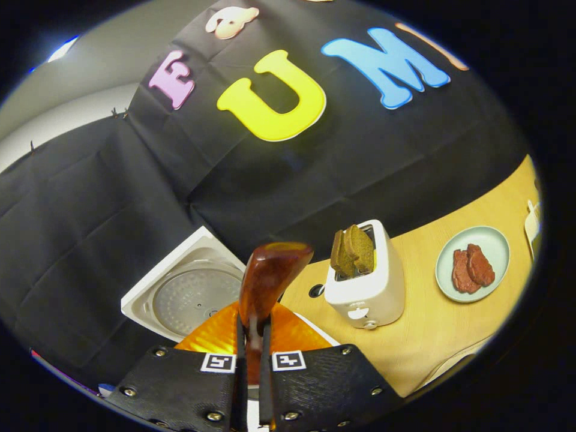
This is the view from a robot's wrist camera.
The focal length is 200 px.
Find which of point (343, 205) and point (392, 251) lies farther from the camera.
Point (343, 205)
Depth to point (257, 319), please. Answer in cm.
9.5 cm
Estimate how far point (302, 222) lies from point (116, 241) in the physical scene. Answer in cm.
93.0 cm
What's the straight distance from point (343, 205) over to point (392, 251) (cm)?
31.3 cm
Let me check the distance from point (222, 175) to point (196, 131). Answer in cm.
23.0 cm
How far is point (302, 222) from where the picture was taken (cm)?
73.1 cm
